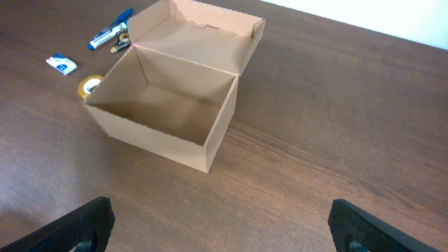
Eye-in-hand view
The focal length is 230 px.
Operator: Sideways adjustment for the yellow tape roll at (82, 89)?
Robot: left: 11 in
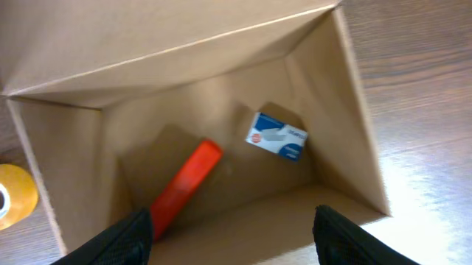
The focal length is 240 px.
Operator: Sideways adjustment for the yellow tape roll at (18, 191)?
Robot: left: 7 in
